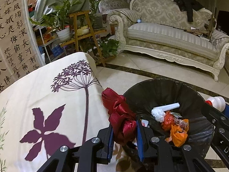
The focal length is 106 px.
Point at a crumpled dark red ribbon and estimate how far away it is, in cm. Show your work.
Position in the image: (120, 116)
Edge pixels: (108, 118), (132, 111)
Size in the image = √((132 − 108)² + (118 − 111)²) = 25 px
Real size ≈ 2.6 cm
Depth = focal length × real size ÷ size in the image = 106 × 2.6 ÷ 25 = 11.0 cm
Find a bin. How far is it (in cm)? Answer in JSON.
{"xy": [160, 90], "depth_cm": 34.1}
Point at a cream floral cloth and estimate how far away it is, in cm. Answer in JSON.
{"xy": [37, 98], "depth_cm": 18.4}
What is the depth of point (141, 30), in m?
1.148
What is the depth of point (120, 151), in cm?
11.9
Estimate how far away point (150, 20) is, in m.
1.470
